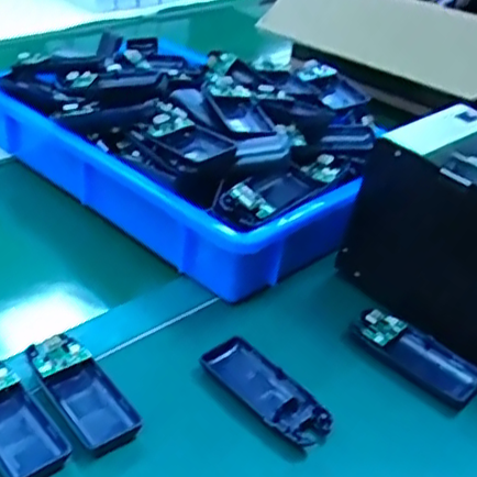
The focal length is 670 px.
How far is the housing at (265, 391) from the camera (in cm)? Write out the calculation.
Opposite edges: (212, 348), (323, 441)
True size ≈ 10.6 cm
Apparent size = √((323 - 212)² + (441 - 348)²) = 145 px
Distance from the camera = focal length × true size / apparent size = 670 × 10.6 / 145 = 49.0 cm
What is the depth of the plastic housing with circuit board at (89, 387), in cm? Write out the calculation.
Opposite edges: (45, 339), (122, 445)
True size ≈ 9.2 cm
Apparent size = √((122 - 45)² + (445 - 339)²) = 131 px
Distance from the camera = focal length × true size / apparent size = 670 × 9.2 / 131 = 47.1 cm
